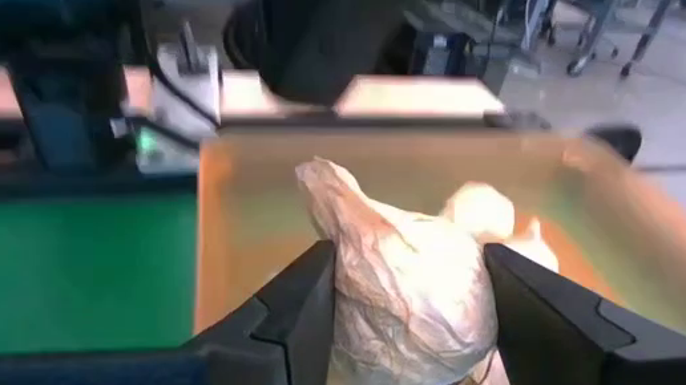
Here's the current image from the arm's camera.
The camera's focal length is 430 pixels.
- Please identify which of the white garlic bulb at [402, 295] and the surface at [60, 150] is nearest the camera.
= white garlic bulb at [402, 295]
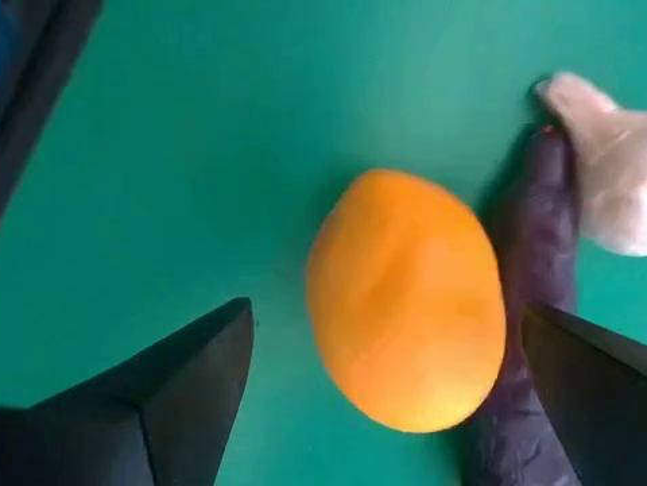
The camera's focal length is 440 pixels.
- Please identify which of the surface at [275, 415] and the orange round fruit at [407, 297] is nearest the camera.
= orange round fruit at [407, 297]
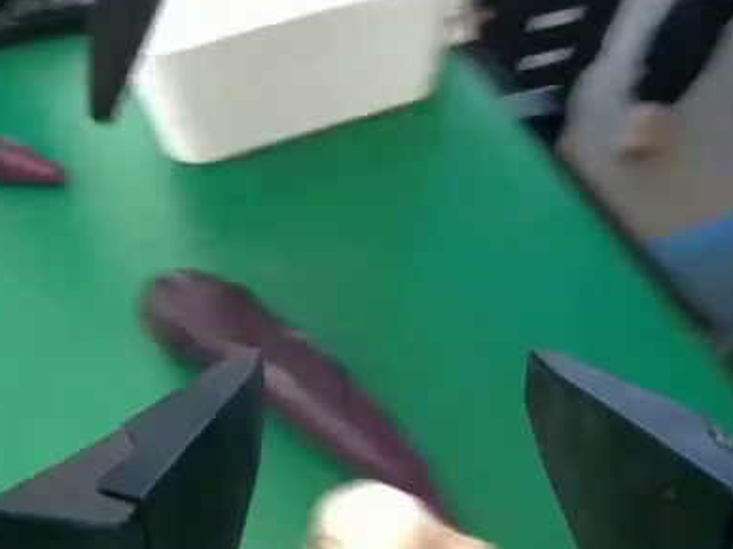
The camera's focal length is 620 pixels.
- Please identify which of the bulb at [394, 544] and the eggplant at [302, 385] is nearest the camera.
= bulb
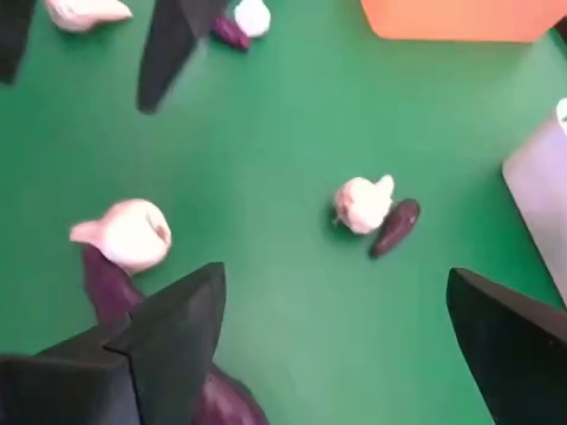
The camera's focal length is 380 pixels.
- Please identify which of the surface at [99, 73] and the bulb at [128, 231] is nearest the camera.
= bulb at [128, 231]
